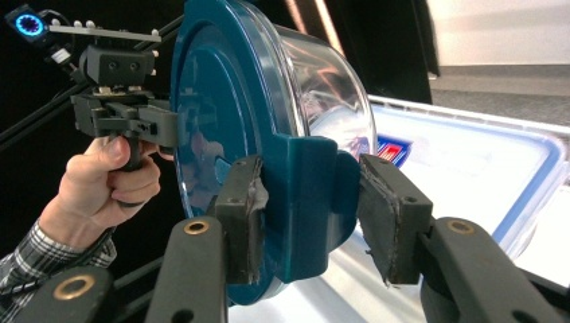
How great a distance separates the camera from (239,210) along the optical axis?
7.1 cm

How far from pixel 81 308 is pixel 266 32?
9.7 cm

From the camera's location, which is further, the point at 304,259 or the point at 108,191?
the point at 108,191

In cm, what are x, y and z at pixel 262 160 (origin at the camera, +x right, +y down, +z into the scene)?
(-0.7, 0.0, 10.0)

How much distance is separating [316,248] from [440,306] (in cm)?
4.0

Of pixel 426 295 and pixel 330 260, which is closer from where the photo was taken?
pixel 426 295

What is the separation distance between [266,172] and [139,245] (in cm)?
135.6

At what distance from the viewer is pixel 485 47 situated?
154.3 cm

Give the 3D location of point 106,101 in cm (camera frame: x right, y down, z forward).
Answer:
(-15.3, -5.1, 25.0)

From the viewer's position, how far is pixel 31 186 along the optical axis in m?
0.92

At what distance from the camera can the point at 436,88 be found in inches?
69.69

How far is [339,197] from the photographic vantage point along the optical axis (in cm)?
10.0

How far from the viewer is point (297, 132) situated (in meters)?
0.09

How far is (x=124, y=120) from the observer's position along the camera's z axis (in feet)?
0.71

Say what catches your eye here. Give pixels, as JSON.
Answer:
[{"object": "blue-edged lid", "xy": [469, 167]}]

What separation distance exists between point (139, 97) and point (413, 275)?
0.27 m

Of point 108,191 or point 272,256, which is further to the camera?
point 108,191

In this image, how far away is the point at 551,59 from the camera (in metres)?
1.39
